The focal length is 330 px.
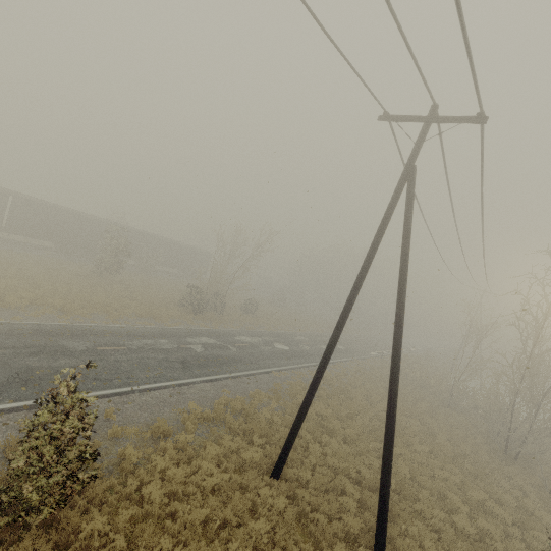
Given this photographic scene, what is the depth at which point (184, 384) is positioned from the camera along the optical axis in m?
14.8

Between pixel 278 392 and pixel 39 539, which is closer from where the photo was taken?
pixel 39 539

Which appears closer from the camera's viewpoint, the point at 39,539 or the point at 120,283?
the point at 39,539

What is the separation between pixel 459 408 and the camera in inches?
1018

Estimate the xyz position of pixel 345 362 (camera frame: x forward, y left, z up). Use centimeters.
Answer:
(3113, -670, -841)

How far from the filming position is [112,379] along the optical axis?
42.1 feet

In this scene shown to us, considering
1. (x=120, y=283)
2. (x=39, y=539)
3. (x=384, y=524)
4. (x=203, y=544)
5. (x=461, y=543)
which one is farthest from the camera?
(x=120, y=283)

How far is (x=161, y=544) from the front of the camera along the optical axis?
6531mm

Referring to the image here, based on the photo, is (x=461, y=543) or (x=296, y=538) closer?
(x=296, y=538)

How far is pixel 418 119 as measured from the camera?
9.57 m

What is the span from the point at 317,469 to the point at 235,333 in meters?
16.3

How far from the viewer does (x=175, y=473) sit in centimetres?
903

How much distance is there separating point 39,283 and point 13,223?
1266 cm

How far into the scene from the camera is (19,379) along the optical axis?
420 inches

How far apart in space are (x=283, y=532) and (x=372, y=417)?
12.3 metres

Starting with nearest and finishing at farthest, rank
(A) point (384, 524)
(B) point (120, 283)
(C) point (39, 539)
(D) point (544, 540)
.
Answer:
(C) point (39, 539) → (A) point (384, 524) → (D) point (544, 540) → (B) point (120, 283)

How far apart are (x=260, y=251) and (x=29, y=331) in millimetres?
19777

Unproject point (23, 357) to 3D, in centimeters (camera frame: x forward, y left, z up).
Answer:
(1201, 965, -320)
